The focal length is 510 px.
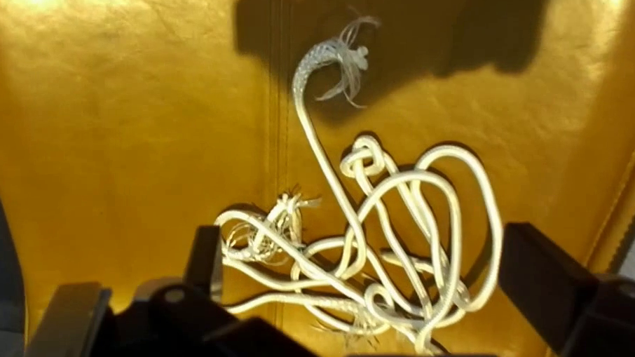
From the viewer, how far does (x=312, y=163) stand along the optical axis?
34.9 cm

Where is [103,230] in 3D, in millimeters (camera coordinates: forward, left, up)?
(381, 164, -40)

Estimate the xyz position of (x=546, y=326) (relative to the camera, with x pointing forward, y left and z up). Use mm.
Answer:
(140, -60, -39)

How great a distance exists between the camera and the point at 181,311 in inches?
4.18

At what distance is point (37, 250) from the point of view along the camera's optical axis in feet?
1.268

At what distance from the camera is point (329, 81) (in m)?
0.321

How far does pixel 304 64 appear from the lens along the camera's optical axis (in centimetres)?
31.6

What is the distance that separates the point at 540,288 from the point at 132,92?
277 millimetres

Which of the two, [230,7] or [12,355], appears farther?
[12,355]

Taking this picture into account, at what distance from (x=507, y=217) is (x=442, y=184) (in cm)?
5.1

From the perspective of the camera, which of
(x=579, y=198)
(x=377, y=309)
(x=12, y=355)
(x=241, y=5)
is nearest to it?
(x=241, y=5)

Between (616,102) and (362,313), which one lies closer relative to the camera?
(616,102)

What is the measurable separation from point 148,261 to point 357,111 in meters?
0.202

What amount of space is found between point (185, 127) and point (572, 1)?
0.238 m

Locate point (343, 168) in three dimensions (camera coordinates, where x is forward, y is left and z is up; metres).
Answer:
(0.341, -0.017, 0.006)

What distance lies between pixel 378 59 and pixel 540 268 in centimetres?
19.6

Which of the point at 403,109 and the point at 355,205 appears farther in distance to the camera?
the point at 355,205

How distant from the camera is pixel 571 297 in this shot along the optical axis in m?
0.129

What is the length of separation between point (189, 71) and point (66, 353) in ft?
0.849

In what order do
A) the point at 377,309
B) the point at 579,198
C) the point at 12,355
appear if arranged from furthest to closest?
the point at 12,355
the point at 377,309
the point at 579,198

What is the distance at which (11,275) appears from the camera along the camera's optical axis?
1.357 m

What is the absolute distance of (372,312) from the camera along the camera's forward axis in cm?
38.7

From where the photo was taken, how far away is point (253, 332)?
3.75 inches
